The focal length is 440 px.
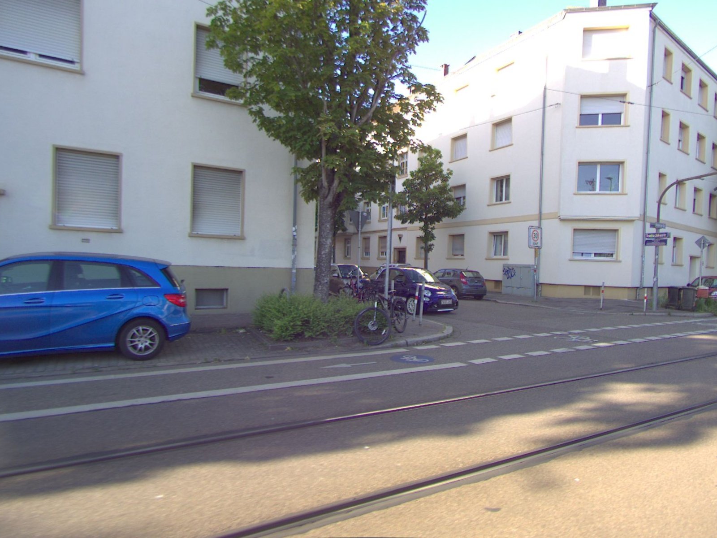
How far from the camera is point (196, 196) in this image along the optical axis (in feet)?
35.4

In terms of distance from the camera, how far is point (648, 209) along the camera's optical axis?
22.8 metres

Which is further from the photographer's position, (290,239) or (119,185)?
(290,239)

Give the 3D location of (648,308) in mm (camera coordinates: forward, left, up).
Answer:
(15859, -10672, -1405)

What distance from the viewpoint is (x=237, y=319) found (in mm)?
9552

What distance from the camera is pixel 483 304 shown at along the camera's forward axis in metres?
16.3

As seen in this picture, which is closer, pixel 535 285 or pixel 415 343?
pixel 415 343

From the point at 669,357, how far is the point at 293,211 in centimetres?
877

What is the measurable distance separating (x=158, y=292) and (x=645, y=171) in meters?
24.1

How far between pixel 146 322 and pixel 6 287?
1.79 metres

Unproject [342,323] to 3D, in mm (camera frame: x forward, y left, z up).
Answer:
(8743, 318, -1035)

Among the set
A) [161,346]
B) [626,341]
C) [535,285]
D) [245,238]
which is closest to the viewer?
[161,346]

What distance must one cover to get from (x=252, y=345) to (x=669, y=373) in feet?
21.6

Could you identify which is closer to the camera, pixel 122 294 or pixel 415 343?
pixel 122 294

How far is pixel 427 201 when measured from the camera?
28.3 meters

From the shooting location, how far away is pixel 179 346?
7487 mm

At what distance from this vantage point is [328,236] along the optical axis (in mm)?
9250

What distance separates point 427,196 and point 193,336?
1992cm

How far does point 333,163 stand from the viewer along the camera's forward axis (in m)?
9.07

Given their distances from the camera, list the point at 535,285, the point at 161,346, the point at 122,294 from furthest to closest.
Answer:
the point at 535,285 → the point at 161,346 → the point at 122,294

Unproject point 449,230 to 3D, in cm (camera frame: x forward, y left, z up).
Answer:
(2975, -616, 250)

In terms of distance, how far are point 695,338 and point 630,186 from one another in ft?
45.9

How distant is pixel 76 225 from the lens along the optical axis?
31.4 ft
